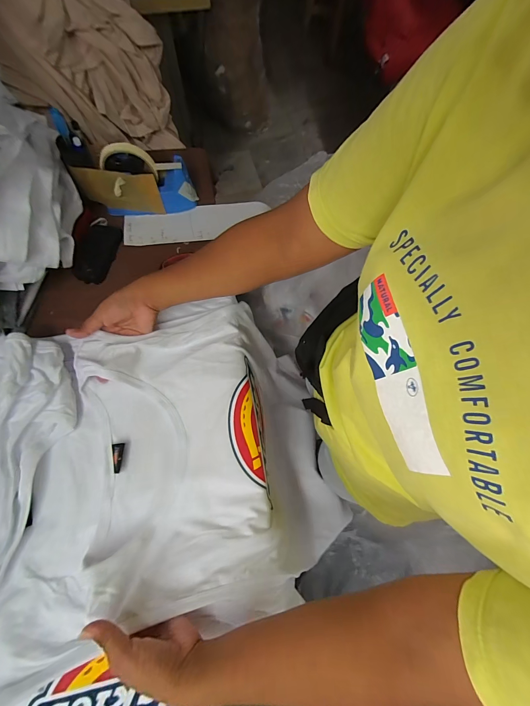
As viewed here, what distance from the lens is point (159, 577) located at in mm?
362

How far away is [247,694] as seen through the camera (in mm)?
260

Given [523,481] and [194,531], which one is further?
[194,531]

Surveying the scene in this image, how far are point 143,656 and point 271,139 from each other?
6.974ft

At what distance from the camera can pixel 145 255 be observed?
546 mm

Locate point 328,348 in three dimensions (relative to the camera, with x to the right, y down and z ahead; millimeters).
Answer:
(83, -6, 380)

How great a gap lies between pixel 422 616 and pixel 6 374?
52.6cm

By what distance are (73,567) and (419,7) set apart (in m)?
2.262

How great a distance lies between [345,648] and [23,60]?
0.854 m

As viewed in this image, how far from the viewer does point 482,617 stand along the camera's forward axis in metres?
0.174

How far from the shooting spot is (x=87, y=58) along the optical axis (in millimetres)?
556

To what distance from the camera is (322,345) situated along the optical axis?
0.398 m

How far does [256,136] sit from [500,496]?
81.76 inches

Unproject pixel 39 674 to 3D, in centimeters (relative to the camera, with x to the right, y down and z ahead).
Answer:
(-25.3, 36.1, 32.9)

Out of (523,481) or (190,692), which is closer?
(523,481)

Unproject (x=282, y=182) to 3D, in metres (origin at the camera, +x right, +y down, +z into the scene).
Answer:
(0.055, -0.507, 0.892)

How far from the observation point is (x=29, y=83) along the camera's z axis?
48.9 cm

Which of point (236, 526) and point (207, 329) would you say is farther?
point (207, 329)

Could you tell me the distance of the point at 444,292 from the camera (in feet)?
0.637

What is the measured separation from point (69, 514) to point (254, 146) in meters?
1.934

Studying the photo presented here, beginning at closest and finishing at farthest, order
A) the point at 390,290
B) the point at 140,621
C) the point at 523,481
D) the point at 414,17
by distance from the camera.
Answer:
the point at 523,481, the point at 390,290, the point at 140,621, the point at 414,17

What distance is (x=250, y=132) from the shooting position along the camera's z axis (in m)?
1.729

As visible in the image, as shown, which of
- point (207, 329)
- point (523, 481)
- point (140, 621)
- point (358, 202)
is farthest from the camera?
point (207, 329)
